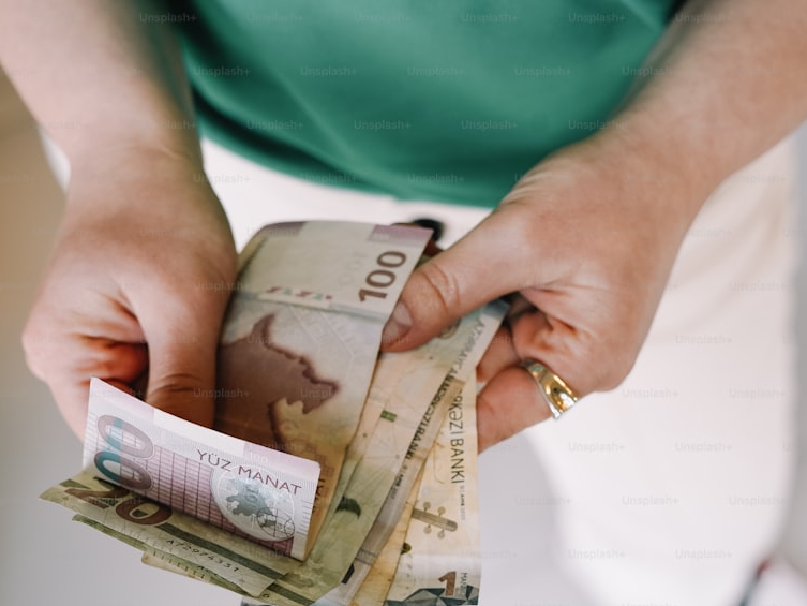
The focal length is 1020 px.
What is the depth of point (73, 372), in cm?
36.0
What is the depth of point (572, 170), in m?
0.355
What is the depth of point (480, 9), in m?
0.334
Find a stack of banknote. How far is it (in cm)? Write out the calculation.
Location: (305, 440)
Opposite edges: (154, 565), (502, 305)
Apparent size = √((502 − 154)² + (565 − 305)²) = 434 px
Actual size ≈ 15.2 cm
Depth = focal length × actual size ÷ apparent size = 1020 × 15.2 ÷ 434 = 35.7 cm
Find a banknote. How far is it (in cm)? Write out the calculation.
Location: (308, 337)
Opposite edges: (292, 552), (343, 224)
Apparent size = √((343 − 292)² + (552 − 224)²) = 332 px
Actual size ≈ 12.1 cm
Depth = focal length × actual size ÷ apparent size = 1020 × 12.1 ÷ 332 = 37.2 cm
